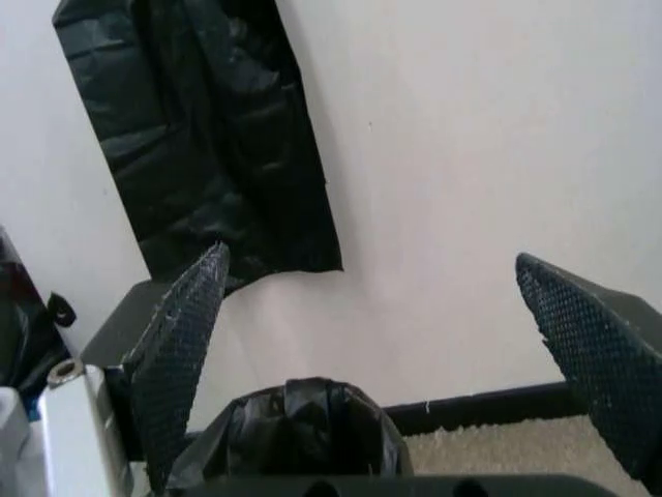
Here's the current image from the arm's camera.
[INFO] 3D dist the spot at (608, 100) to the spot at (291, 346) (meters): 0.550
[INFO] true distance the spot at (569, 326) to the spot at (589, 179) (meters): 0.449
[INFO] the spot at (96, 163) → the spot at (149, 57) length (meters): 0.248
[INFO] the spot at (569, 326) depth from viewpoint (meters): 0.097
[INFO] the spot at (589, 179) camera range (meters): 0.439
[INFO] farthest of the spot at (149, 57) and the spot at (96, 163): spot at (96, 163)
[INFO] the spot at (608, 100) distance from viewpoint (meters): 0.405
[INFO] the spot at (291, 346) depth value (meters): 0.644
